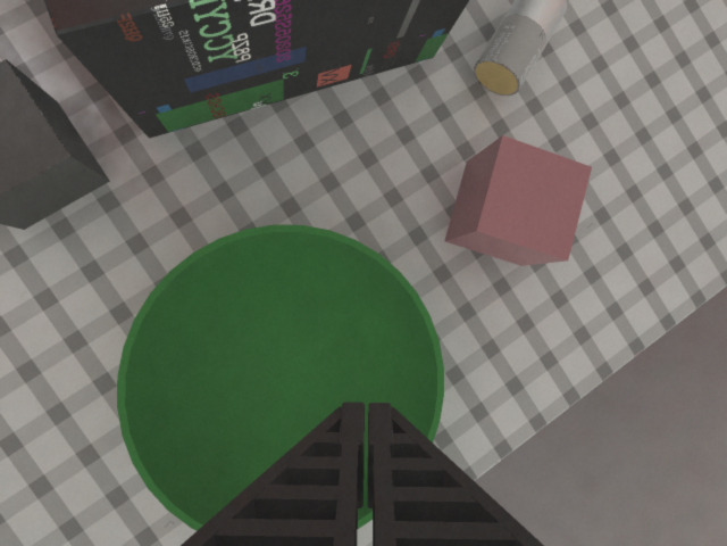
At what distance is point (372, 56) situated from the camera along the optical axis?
0.231 metres

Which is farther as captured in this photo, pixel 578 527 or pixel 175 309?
pixel 578 527

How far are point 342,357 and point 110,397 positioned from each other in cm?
10.9

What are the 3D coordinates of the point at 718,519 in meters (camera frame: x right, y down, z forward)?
(0.297, 0.206, 0.414)

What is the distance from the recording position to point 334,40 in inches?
7.98

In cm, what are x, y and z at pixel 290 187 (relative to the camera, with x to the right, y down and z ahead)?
(-3.7, -4.3, 24.7)

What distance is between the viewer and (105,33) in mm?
148

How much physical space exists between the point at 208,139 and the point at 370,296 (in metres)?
0.110

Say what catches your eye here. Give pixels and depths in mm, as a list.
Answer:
- cube (519, 204): 218 mm
- bowl (267, 360): 238 mm
- battery (518, 44): 241 mm

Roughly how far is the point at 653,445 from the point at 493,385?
1.285ft

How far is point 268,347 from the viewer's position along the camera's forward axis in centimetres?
23.9

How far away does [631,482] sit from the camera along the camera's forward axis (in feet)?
1.663

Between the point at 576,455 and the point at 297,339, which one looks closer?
the point at 297,339

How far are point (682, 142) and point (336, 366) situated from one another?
0.232m

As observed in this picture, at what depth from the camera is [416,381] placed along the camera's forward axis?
22.6 centimetres

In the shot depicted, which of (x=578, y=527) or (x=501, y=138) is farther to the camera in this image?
(x=578, y=527)

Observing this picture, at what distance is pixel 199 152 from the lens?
24.1cm

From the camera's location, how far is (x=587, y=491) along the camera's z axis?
1.743ft
